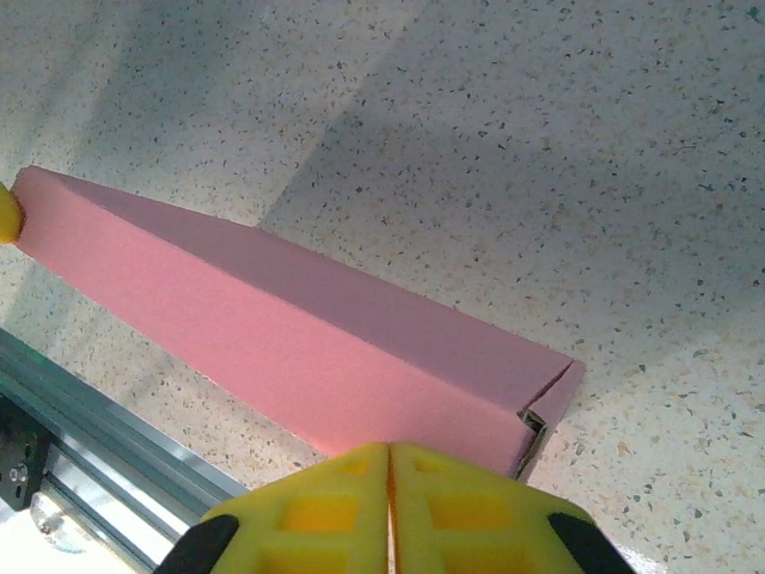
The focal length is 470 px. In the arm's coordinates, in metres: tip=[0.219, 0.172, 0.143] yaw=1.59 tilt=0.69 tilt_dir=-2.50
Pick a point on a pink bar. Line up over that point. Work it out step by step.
Pink bar: pixel (347, 358)
Where the gripper would land: (519, 389)
Error right in the picture ≈ -0.011 m
Error up in the picture ≈ 0.021 m
Picture right, in the arm's axes = (cos(yaw), sin(yaw)) = (cos(1.59), sin(1.59)) = (-0.019, 1.000)
Picture up, in the arm's axes = (-sin(yaw), cos(yaw)) = (-1.000, -0.019)
Move = error right * picture right + error up * picture up = -0.011 * (-0.019, 1.000) + 0.021 * (-1.000, -0.019) = (-0.021, -0.011) m
Goal = tip + move = (0.219, 0.172) + (-0.021, -0.011) = (0.198, 0.161) m
Length of the move = sqrt((-0.021)^2 + (-0.011)^2) = 0.024 m
Already lined up (within 0.02 m)? 0.024 >= 0.02, so no
